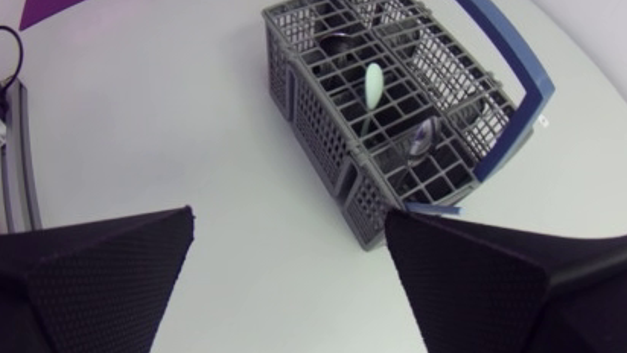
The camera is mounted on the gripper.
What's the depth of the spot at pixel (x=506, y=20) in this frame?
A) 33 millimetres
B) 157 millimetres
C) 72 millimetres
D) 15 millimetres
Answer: B
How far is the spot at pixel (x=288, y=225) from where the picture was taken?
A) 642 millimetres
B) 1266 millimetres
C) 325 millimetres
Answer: C
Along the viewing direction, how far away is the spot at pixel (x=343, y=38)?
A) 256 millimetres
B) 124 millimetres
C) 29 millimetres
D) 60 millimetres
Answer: A
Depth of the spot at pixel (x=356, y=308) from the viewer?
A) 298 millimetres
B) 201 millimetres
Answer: A
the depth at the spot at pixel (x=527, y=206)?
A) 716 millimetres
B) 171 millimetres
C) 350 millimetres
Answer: C
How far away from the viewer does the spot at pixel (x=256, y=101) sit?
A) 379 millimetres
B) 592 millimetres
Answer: A
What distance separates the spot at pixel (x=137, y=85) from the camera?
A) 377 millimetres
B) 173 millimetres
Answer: A
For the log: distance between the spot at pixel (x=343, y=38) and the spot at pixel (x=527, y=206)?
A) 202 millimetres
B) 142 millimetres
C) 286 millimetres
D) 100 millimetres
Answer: C
